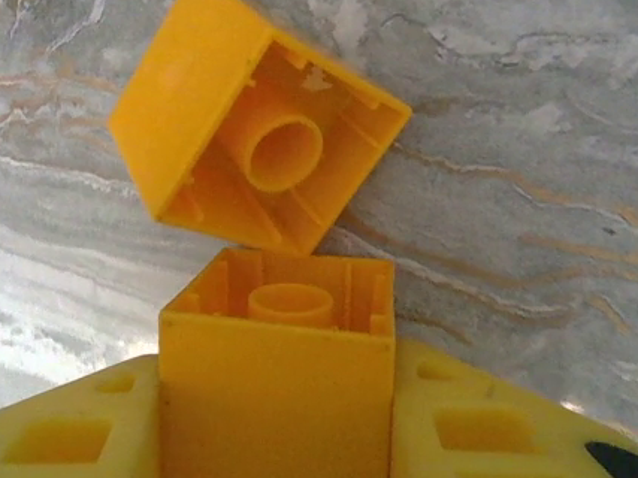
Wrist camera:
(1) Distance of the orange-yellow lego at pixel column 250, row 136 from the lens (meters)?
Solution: 0.084
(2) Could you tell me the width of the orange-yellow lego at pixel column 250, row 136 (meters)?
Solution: 0.041
